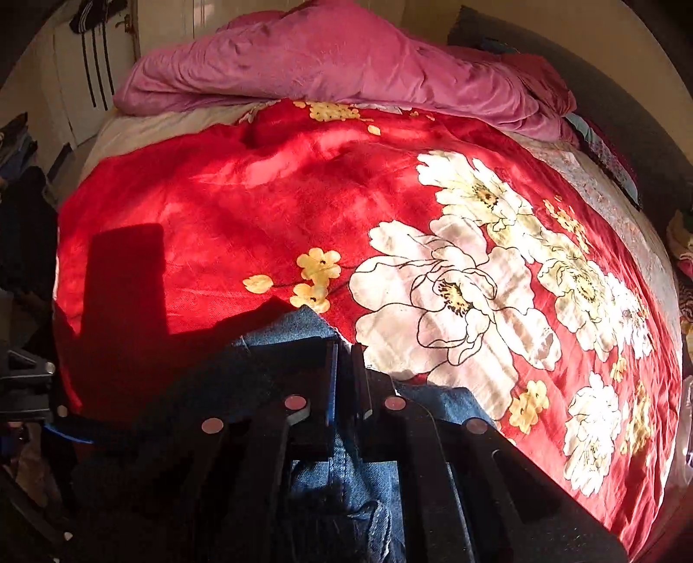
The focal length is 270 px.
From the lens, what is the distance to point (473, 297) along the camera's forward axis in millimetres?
173

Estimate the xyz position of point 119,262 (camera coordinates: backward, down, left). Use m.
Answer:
(-0.156, -0.018, 0.180)

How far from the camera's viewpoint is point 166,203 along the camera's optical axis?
0.190 m

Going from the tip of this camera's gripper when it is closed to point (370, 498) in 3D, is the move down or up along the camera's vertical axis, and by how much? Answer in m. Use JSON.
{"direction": "down", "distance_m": 0.066}

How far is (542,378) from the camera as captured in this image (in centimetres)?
14.4

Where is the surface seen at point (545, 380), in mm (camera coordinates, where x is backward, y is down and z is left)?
(-144, 69, -147)

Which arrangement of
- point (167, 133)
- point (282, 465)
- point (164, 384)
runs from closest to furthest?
1. point (282, 465)
2. point (164, 384)
3. point (167, 133)

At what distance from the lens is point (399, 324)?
15.8 centimetres

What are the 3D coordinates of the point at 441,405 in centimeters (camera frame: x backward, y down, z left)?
(-12.7, 6.6, -5.3)

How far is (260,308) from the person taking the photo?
6.11 inches

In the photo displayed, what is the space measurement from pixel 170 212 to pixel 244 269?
9.8 cm

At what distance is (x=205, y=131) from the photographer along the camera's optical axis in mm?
269

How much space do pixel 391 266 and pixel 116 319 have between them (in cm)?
19.9

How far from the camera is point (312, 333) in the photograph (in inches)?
4.96

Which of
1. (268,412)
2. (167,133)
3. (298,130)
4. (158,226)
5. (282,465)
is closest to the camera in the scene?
(282,465)

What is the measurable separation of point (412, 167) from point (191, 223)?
202 mm

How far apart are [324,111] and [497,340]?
0.336m

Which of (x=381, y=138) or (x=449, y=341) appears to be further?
(x=381, y=138)

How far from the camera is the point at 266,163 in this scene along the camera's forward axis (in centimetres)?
23.2

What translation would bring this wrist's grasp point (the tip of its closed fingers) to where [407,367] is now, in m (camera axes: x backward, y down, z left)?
(-0.016, 0.011, -0.036)

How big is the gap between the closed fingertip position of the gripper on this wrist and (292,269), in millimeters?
72

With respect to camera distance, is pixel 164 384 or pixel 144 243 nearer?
pixel 164 384

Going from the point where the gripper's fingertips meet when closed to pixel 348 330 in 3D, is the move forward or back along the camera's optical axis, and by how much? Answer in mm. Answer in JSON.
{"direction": "forward", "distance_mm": 25}

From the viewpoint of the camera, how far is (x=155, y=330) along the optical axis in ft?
0.445

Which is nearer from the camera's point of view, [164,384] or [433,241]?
[164,384]

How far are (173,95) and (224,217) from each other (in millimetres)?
383

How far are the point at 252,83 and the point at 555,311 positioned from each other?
489 millimetres
